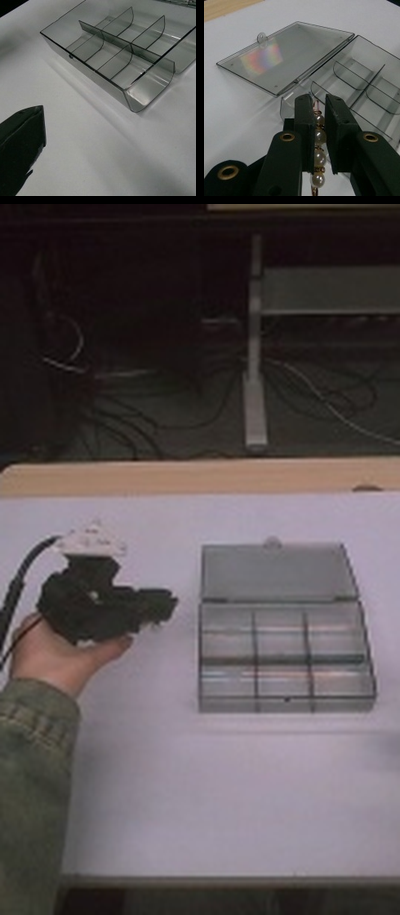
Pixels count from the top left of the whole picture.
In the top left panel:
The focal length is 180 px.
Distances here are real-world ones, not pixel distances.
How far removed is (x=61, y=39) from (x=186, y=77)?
19.3 centimetres

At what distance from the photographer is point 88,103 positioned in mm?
209

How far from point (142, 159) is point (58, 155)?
85 mm

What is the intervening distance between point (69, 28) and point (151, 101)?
7.04 inches

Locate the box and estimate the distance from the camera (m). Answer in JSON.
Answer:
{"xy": [151, 87], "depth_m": 0.162}

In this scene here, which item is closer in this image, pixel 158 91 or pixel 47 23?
pixel 158 91

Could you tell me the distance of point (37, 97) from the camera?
0.248m

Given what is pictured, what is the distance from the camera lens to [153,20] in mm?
233

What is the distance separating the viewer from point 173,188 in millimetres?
129

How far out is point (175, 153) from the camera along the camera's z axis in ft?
0.466

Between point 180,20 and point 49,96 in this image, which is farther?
point 49,96

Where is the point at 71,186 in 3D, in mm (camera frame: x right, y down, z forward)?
(-23, 79, 159)

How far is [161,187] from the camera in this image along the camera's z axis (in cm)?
13.2

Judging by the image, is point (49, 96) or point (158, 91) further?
point (49, 96)

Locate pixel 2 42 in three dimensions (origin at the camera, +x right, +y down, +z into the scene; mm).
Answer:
(-207, -119, 399)

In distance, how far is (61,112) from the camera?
0.707 ft

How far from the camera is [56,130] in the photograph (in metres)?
0.202

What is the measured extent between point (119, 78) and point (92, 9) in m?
0.141
